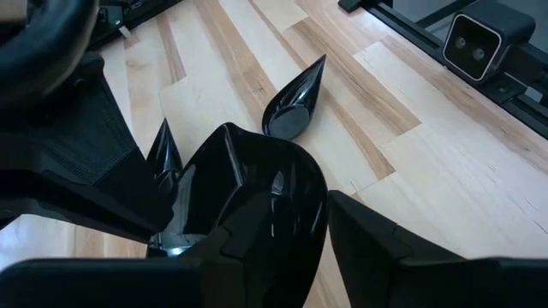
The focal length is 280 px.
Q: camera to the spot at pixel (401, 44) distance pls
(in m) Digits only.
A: 0.285
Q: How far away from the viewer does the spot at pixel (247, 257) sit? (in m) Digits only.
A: 0.063
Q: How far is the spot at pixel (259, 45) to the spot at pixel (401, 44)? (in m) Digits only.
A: 0.169
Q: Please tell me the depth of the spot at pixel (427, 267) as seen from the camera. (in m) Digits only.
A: 0.049
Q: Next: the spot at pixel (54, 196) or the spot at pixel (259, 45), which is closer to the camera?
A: spot at pixel (54, 196)
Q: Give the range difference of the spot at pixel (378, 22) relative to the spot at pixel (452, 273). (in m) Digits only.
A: 0.269
